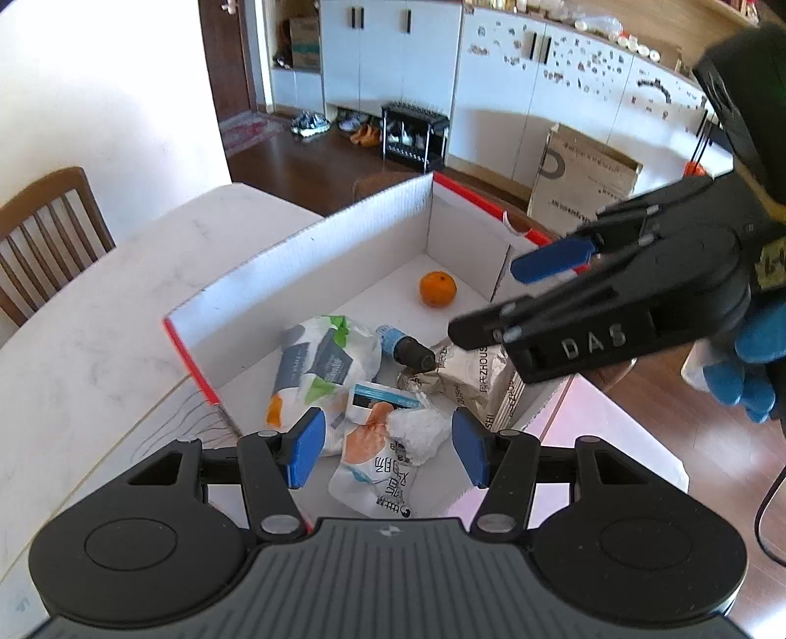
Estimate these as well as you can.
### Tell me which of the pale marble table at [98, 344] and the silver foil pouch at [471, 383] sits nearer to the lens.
silver foil pouch

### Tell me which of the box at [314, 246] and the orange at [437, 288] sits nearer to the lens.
box

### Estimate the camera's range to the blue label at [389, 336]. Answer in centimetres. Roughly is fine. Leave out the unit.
31

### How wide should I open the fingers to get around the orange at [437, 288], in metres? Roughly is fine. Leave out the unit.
0.04

